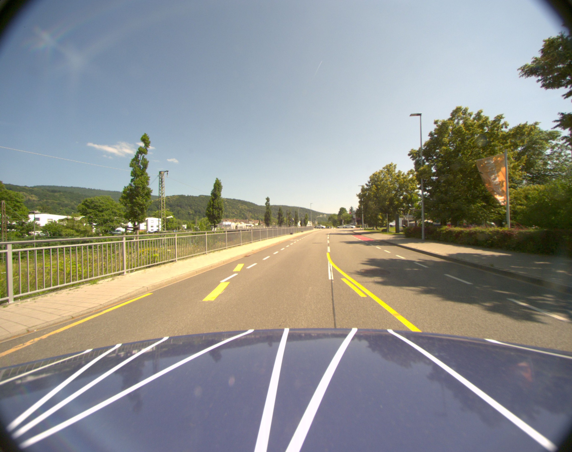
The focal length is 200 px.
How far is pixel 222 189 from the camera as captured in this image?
646 inches

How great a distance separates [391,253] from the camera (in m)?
11.6

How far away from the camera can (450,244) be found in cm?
1316

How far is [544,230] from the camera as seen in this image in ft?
29.2

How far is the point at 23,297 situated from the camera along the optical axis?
480 cm

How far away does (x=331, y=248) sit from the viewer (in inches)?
557

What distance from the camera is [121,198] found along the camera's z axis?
349 inches

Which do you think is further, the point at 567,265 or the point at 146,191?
the point at 146,191

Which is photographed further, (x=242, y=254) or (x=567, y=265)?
(x=242, y=254)

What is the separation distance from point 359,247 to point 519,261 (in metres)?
7.88

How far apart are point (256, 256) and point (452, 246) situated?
466 inches

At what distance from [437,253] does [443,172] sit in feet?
29.6

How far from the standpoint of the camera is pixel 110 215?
76.5 m

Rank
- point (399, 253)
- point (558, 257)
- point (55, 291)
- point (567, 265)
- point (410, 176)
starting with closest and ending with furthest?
point (55, 291)
point (567, 265)
point (558, 257)
point (399, 253)
point (410, 176)

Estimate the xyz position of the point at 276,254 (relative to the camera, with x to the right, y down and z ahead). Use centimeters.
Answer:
(-64, 162, 1219)

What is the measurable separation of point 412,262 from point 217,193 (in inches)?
545

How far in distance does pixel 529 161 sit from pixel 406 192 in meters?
16.6

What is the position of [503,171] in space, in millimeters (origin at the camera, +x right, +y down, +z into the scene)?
(14497, -3797, 13439)

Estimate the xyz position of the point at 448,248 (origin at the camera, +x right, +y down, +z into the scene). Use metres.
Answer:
(9.42, 1.16, 11.70)

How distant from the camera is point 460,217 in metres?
15.2

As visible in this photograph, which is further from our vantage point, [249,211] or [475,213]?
[249,211]

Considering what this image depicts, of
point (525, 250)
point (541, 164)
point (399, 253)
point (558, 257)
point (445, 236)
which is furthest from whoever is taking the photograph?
point (541, 164)

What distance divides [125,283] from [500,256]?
14.3 metres
